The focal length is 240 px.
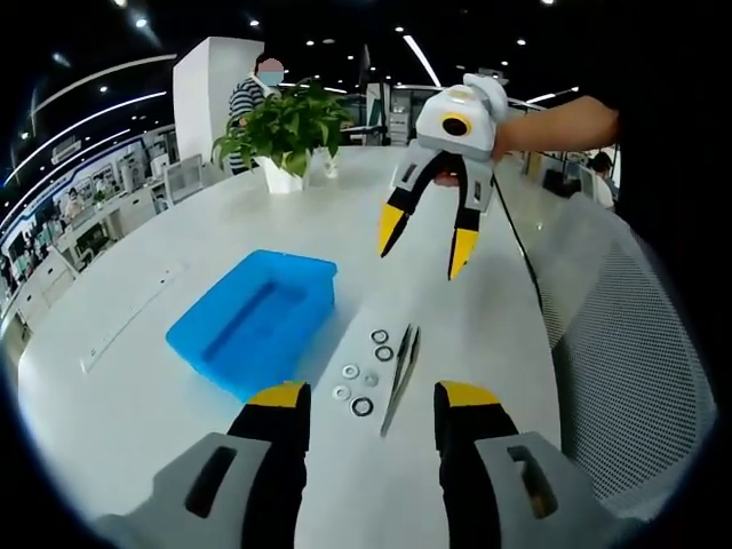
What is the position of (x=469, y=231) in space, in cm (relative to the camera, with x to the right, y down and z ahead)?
(9.0, -3.9, 20.5)

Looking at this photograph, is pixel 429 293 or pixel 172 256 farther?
pixel 172 256

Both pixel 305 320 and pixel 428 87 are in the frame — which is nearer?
pixel 305 320

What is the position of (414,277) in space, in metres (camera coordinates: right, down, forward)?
(0.060, 0.003, 0.324)

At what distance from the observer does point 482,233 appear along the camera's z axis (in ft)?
1.422

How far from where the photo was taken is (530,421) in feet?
0.493

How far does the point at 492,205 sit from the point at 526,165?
5.365 meters

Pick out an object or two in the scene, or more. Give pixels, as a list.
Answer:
- white pillar [207,90]

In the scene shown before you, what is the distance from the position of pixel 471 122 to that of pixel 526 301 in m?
0.237

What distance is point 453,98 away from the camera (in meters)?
0.157

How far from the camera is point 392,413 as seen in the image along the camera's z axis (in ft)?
0.574

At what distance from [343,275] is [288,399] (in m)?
0.247

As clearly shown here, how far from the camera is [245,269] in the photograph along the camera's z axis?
0.268 metres

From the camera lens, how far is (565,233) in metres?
0.285

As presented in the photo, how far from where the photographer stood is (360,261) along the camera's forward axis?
35.9 centimetres

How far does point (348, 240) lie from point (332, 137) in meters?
0.360

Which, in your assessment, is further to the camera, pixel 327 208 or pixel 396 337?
pixel 327 208

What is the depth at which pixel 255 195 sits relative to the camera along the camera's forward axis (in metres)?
0.687
